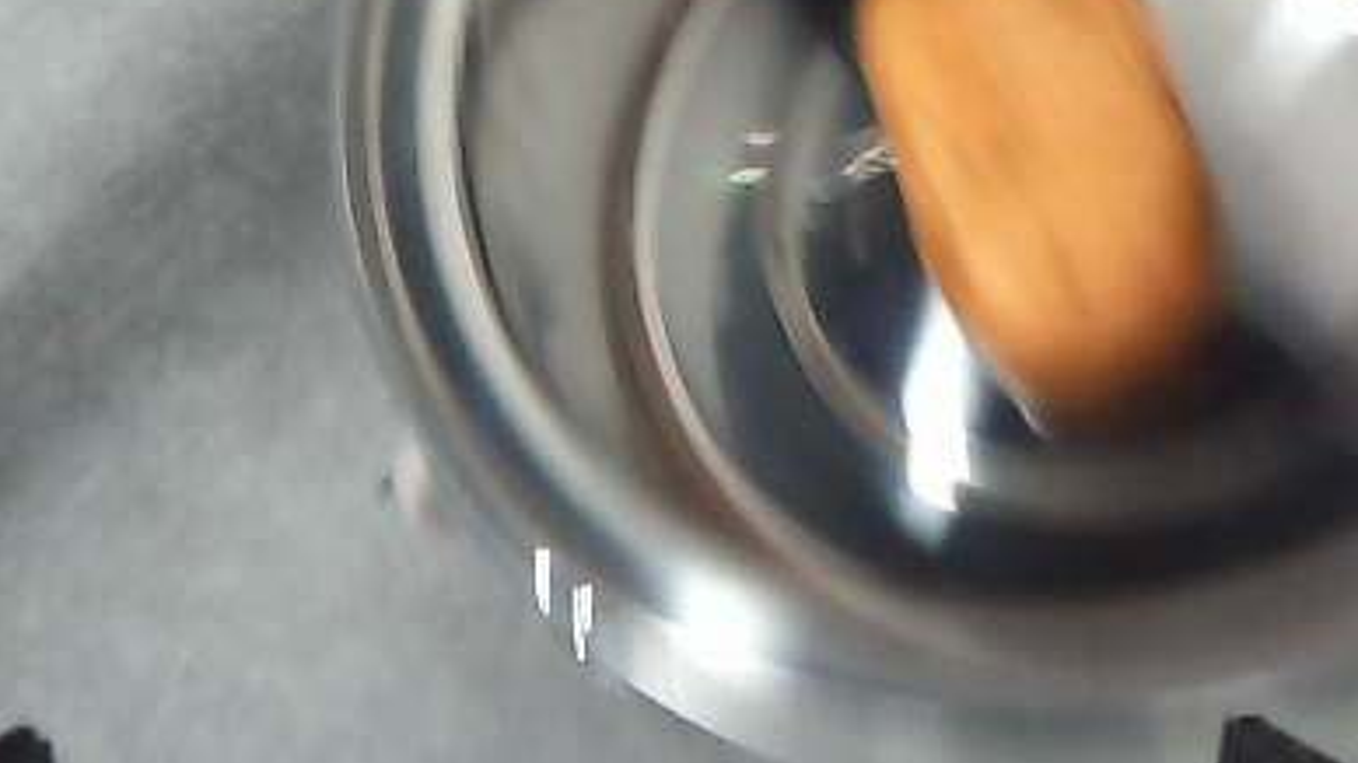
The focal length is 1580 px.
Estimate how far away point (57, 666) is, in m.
0.436
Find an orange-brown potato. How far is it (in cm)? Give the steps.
Pixel: (1037, 155)
Endpoints: (907, 205), (1181, 107)
Size in pixels = √((1181 - 907)² + (205 - 107)²) = 291 px
Physical size ≈ 4.9 cm
Depth = focal length × physical size / size in pixels = 1580 × 4.9 / 291 = 26.6 cm
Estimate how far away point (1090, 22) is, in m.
0.272
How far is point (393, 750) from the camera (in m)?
0.392
